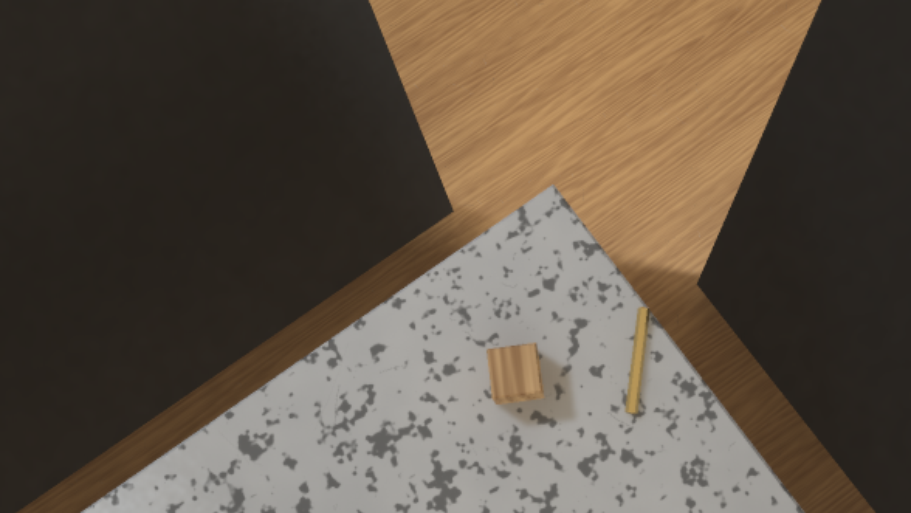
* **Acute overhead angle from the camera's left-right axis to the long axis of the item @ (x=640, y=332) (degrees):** 81
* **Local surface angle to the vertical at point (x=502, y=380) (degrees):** 90
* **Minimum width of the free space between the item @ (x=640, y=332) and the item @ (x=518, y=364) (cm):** 4.9
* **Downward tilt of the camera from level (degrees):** 73
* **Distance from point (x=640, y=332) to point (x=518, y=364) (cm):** 7.9
